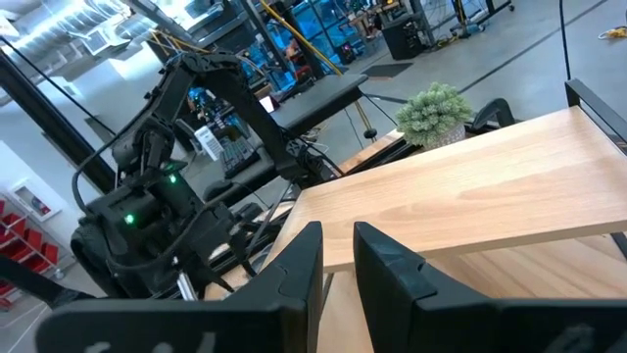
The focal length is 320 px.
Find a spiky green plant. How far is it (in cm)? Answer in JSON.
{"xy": [438, 108], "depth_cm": 64.5}
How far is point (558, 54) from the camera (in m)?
2.61
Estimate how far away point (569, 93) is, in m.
0.35
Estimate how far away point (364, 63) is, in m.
5.23
